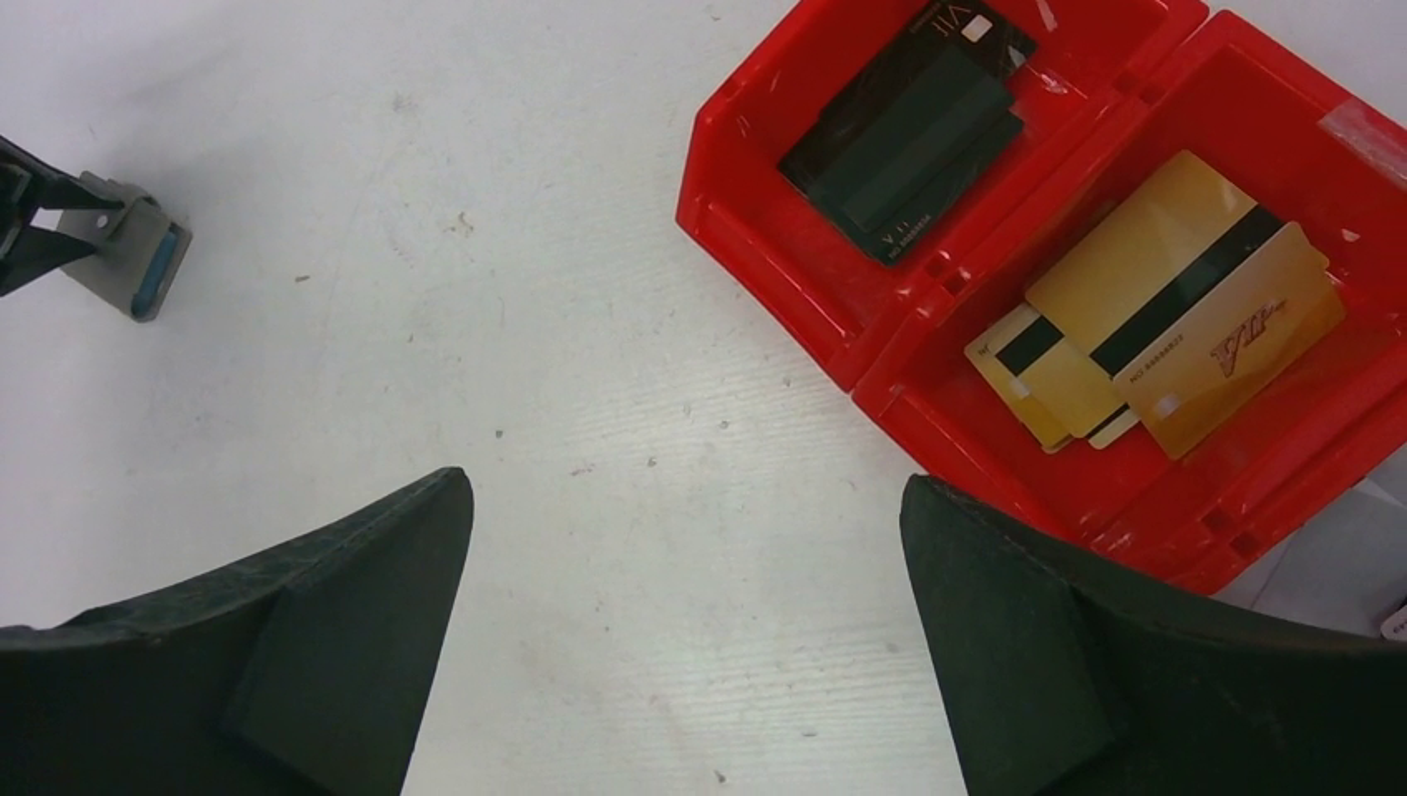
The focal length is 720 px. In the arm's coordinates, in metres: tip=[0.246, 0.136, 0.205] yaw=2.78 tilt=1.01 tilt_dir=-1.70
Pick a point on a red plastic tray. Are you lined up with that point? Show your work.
Red plastic tray: pixel (782, 266)
Going straight down, the gripper lands at: (833, 475)
Gap right in the image ≈ -0.015 m
Gap up in the image ≈ 0.091 m
Image right, in the arm's axes = (cos(yaw), sin(yaw)) = (cos(2.78), sin(2.78)) = (-0.935, 0.354)
Image up, in the arm's axes = (-sin(yaw), cos(yaw)) = (-0.354, -0.935)
Move = gap right * image right + gap up * image up = -0.015 * (-0.935, 0.354) + 0.091 * (-0.354, -0.935) = (-0.018, -0.090) m
New position = tip + move = (0.246, 0.136) + (-0.018, -0.090) = (0.228, 0.046) m
Distance to move = sqrt((-0.018)^2 + (-0.090)^2) = 0.092 m
Lined up (within 0.02 m)? 0.092 >= 0.02, so no
